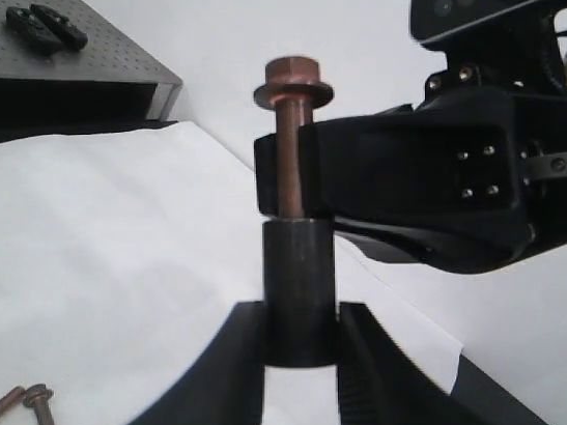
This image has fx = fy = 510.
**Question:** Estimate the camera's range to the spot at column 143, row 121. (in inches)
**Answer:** The camera is 33.4 inches from the spot at column 143, row 121.

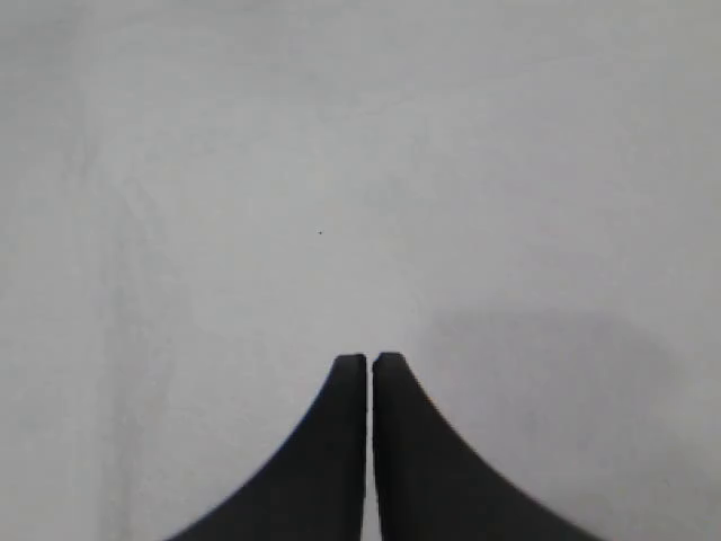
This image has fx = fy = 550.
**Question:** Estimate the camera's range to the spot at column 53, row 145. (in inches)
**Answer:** The camera is 12.7 inches from the spot at column 53, row 145.

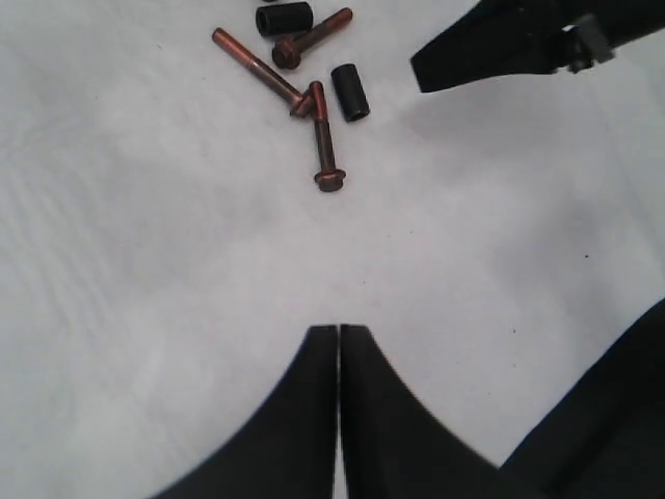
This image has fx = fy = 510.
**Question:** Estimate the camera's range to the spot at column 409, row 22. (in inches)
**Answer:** The camera is 15.6 inches from the spot at column 409, row 22.

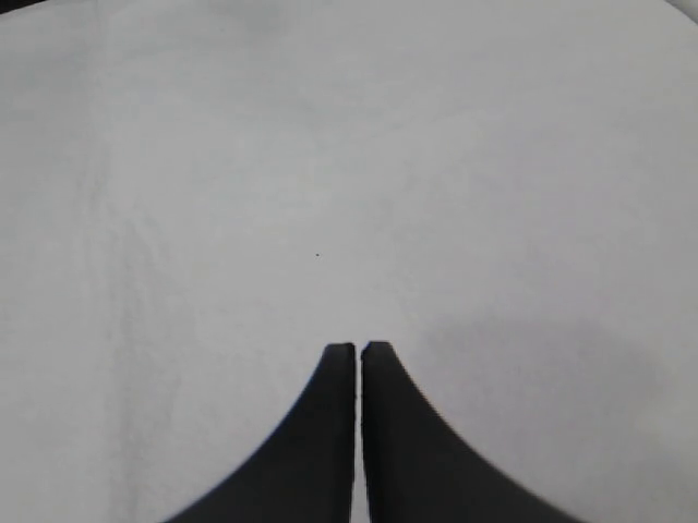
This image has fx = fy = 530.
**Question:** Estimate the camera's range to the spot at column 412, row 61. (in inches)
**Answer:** The camera is 15.1 inches from the spot at column 412, row 61.

